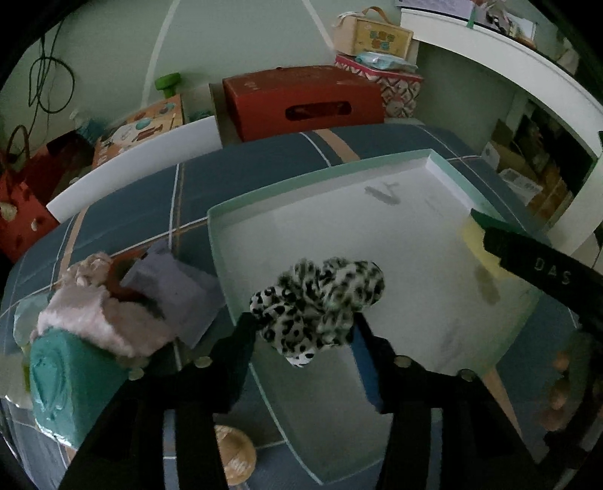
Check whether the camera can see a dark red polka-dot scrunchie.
no

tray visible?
yes

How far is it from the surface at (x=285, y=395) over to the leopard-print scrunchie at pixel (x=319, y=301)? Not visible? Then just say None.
82mm

